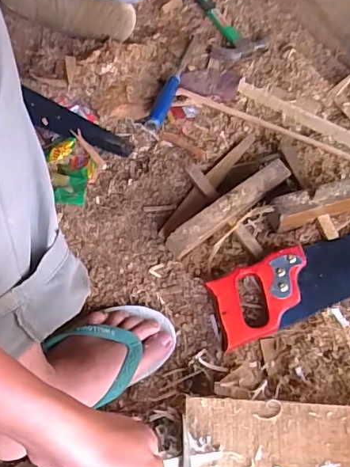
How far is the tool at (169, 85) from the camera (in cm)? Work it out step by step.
Edges: (195, 39), (149, 131)
True size across the line of sight ~ 16.6 cm
Size in the image = sqrt((195 - 149)**2 + (131 - 39)**2) = 103 px
Focal length ~ 460 px
Depth = focal length * true size / size in the image = 460 * 16.6 / 103 = 74.1 cm
